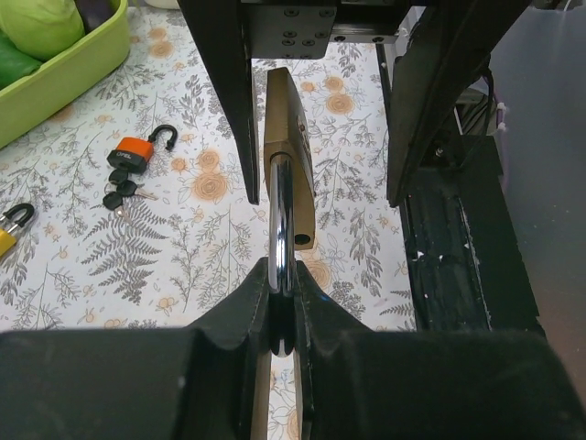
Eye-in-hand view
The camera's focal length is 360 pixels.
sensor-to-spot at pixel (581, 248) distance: 41.0 centimetres
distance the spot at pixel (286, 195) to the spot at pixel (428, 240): 34.4 centimetres
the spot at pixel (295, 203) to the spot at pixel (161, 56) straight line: 52.9 centimetres
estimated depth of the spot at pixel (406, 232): 42.5 centimetres
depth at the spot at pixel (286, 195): 12.0 centimetres
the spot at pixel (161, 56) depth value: 56.3 centimetres
